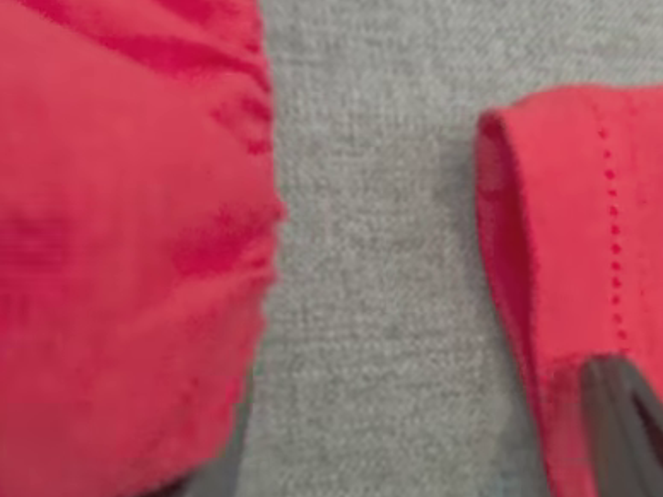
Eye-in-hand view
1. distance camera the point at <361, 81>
10.5 cm
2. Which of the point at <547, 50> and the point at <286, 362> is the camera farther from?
the point at <547, 50>
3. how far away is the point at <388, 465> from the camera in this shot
9.3 cm
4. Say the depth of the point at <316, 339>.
9.5 cm
